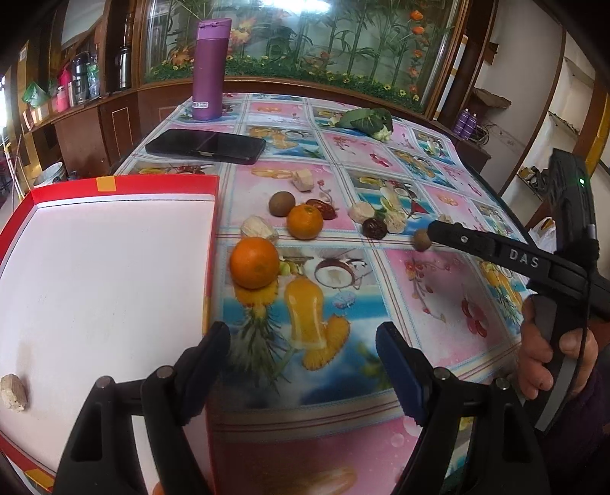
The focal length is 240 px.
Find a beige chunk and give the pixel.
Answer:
[13,392]

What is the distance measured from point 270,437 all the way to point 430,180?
449 millimetres

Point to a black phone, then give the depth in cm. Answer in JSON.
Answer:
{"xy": [206, 146], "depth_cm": 26.9}

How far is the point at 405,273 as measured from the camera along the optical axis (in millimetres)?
205

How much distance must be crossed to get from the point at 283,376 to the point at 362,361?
0.054 meters

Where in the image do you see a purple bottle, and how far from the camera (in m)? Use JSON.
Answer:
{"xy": [211, 71], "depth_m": 0.298}

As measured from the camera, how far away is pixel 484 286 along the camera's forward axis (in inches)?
8.61

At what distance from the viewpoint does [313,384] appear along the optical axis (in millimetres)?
129

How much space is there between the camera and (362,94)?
1068 millimetres

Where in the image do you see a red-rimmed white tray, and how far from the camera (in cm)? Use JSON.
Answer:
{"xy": [160, 184], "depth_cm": 18.8}

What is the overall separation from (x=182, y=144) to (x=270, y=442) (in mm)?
342

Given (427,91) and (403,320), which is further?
(427,91)

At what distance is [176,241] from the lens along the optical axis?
6.68 inches

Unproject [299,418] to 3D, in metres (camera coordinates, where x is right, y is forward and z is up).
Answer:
(-0.001, 0.115, -0.090)

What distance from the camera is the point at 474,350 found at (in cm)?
16.1

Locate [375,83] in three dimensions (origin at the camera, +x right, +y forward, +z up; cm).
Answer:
(44.4, 105.6, 108.0)

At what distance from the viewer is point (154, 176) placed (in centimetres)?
18.1

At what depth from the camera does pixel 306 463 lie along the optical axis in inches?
3.79

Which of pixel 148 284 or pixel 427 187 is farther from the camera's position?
pixel 427 187

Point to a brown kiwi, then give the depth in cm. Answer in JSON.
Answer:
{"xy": [281, 204], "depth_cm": 21.0}

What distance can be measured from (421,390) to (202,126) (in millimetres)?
465
